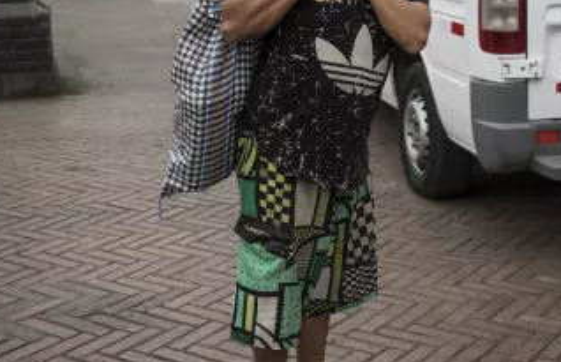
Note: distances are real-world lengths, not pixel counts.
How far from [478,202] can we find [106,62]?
5.74 metres

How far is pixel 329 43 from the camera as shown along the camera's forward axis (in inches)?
127

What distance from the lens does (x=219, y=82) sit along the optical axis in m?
3.32

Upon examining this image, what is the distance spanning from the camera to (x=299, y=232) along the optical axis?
10.9 feet

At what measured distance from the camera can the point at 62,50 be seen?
472 inches

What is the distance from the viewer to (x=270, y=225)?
3312mm

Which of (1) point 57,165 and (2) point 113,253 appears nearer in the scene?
(2) point 113,253

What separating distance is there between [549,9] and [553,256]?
1170mm

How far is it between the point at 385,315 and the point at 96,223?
6.44ft

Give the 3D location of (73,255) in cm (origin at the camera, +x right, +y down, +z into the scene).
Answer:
(-97, 34, 564)

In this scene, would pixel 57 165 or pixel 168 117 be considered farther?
pixel 168 117

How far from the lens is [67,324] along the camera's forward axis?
4786mm

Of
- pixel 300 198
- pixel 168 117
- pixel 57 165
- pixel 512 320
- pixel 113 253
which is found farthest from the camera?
pixel 168 117

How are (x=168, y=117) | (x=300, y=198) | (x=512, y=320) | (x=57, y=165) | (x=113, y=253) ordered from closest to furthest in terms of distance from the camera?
1. (x=300, y=198)
2. (x=512, y=320)
3. (x=113, y=253)
4. (x=57, y=165)
5. (x=168, y=117)

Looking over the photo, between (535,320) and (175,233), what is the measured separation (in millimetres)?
2005

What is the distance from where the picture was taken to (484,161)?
5.18 m

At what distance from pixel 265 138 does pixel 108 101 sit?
20.4 feet

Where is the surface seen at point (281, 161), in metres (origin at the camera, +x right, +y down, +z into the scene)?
(0.00, -0.05, 3.27)

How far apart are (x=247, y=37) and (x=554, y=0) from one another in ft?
7.22

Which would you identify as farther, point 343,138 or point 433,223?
point 433,223

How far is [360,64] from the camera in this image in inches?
129

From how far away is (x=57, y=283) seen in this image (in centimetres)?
525

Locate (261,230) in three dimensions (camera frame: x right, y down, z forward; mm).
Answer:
(-51, 137, 3320)
